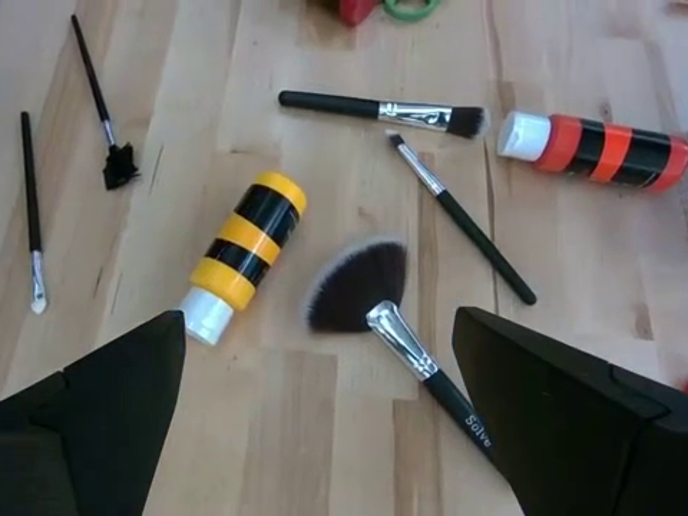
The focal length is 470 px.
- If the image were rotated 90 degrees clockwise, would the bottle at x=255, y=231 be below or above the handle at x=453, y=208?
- above
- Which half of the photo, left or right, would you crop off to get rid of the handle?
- right
